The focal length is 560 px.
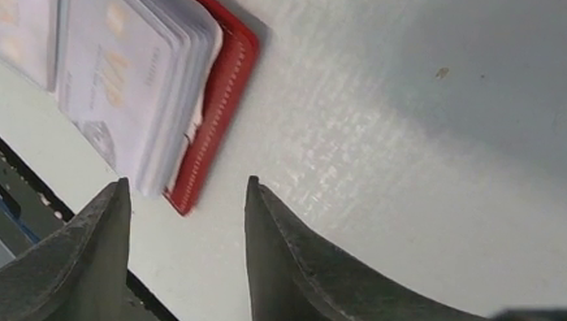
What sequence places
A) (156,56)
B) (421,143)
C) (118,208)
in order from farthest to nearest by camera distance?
1. (156,56)
2. (421,143)
3. (118,208)

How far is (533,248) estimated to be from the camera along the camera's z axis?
15.7 centimetres

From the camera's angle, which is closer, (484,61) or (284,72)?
(484,61)

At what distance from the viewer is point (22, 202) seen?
36.7 cm

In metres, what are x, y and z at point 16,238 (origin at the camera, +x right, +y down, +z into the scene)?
(-0.202, 0.060, 0.401)

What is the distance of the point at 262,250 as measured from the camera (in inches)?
4.50

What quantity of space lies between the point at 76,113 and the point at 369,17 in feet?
0.474

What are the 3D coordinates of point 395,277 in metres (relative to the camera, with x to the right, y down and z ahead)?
(0.035, 0.038, 0.192)

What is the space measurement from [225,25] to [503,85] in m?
0.080

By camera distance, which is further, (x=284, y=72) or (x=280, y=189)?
(x=280, y=189)

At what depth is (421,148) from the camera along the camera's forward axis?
0.160m

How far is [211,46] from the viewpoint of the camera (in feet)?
0.568

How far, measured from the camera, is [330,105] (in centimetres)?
17.0

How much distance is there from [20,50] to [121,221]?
15.8cm

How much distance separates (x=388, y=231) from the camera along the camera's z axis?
183 millimetres

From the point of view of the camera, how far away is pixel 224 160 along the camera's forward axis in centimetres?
21.3

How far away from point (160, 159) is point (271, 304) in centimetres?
12.0

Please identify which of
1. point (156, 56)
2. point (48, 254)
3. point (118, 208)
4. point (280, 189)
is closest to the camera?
point (48, 254)

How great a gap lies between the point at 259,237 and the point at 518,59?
7.0 centimetres

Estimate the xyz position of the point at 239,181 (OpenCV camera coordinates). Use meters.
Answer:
(-0.017, 0.008, 0.215)

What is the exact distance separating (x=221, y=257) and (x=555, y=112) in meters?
0.156

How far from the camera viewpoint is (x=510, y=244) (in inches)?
6.32
